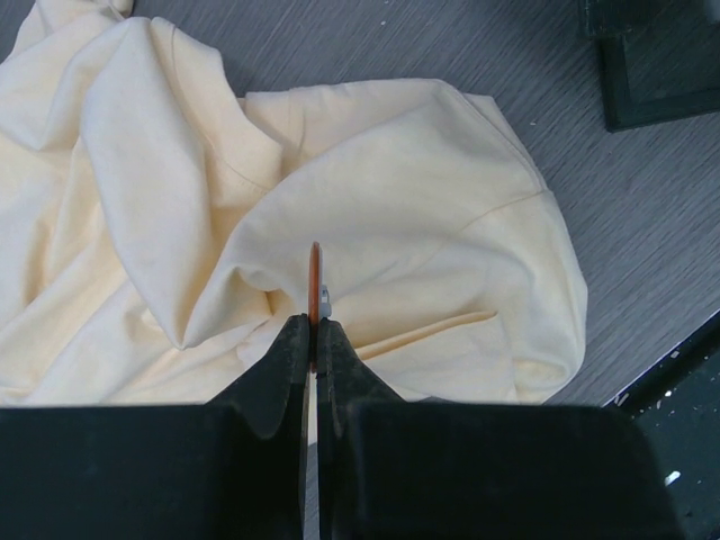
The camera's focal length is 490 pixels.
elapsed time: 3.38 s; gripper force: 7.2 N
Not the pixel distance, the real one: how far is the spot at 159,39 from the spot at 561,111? Roughly 20.6 centimetres.
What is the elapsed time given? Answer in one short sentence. The elapsed time is 3.38 s.
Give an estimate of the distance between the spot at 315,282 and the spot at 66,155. About 24.5 centimetres, straight-line.
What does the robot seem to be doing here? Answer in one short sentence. It seems to be handling a piece of fabric or clothing lying on a flat surface.
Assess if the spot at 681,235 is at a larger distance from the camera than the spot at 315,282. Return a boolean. true
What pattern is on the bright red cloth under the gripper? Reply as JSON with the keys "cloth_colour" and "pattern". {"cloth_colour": "cream, not bright red", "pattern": "none, it is plain"}
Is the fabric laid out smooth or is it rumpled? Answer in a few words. Rumpled, with loose folds
